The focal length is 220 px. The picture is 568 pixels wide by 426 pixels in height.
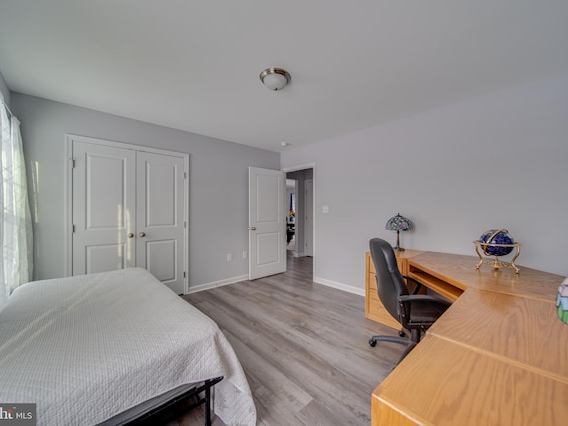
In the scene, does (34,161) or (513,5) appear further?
(34,161)

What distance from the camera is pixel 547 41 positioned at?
4.81ft

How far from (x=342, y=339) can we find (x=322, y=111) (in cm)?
238

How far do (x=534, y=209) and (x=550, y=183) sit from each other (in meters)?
0.24

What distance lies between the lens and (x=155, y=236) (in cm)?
300

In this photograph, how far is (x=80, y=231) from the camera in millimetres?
2518

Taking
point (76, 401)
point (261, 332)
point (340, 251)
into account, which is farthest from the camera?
point (340, 251)

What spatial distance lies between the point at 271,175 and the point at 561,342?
372cm

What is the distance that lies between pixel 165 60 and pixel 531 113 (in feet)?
10.1

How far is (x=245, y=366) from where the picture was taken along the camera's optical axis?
69.2 inches

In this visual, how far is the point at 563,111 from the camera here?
5.94 feet

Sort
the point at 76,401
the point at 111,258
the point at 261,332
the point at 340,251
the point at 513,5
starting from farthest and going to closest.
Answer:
1. the point at 340,251
2. the point at 111,258
3. the point at 261,332
4. the point at 513,5
5. the point at 76,401

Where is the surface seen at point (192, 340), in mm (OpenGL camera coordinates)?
(-481, -670, -1183)

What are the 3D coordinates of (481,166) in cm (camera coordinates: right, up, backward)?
(195, 46, -219)

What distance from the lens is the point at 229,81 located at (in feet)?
6.40

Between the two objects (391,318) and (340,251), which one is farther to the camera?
(340,251)

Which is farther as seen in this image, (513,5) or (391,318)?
(391,318)

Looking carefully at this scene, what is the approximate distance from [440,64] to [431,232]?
167 centimetres

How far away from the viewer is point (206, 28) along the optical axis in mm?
1397

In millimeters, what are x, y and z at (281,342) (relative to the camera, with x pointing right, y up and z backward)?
(-26, -1190, -2057)

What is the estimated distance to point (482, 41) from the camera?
57.4 inches

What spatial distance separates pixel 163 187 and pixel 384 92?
9.41ft

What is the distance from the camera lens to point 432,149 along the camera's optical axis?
252 centimetres
